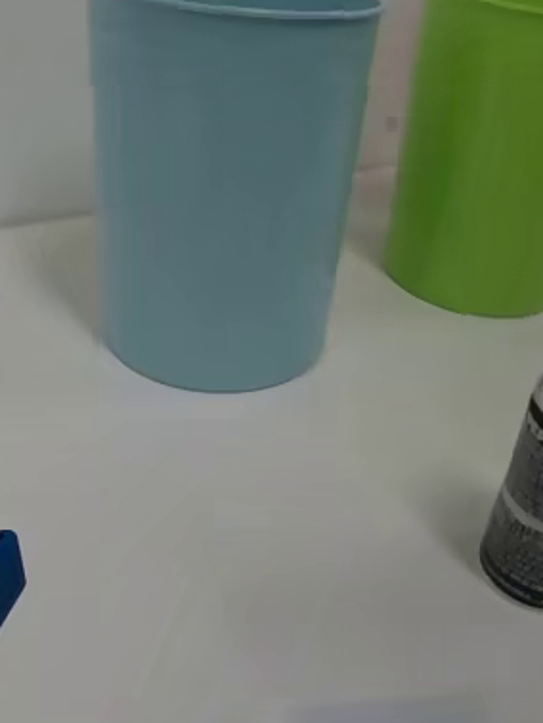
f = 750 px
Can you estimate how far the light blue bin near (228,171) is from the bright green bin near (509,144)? 22.5 centimetres.
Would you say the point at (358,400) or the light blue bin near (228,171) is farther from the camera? The point at (358,400).
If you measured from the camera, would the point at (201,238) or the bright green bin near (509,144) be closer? The point at (201,238).
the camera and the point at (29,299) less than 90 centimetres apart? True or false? True.
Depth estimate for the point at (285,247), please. 41.8 centimetres.
